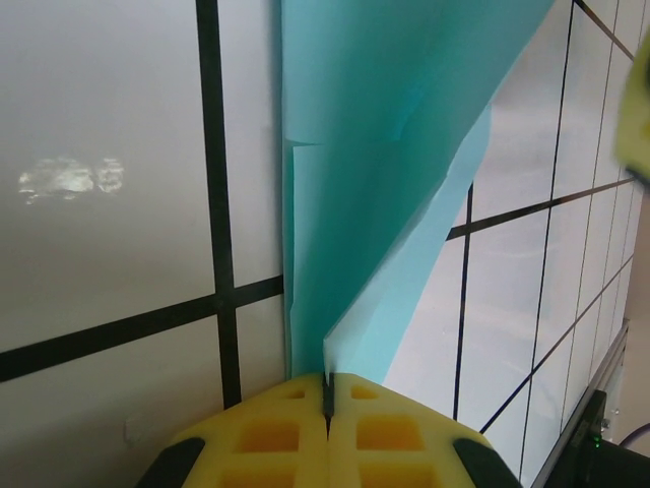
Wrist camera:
**I want to know how far point x=90, y=192 is from the camera. Answer in mm.**
55

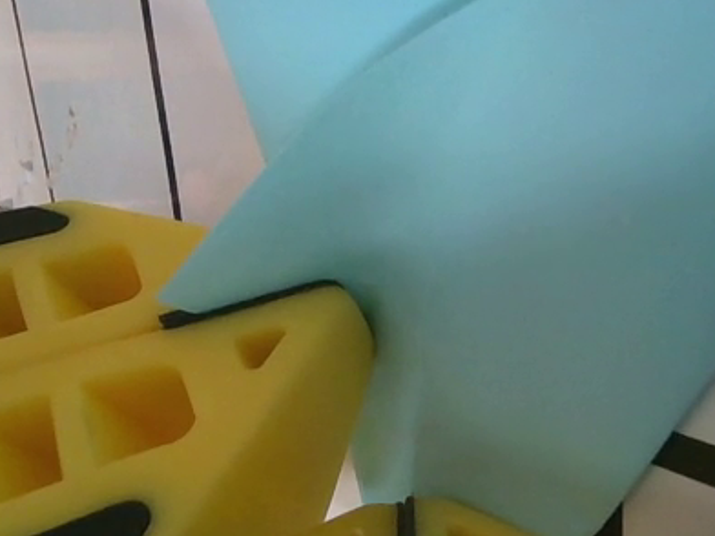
**I want to know how far point x=301, y=427 is from the camera. Answer in mm.**
81

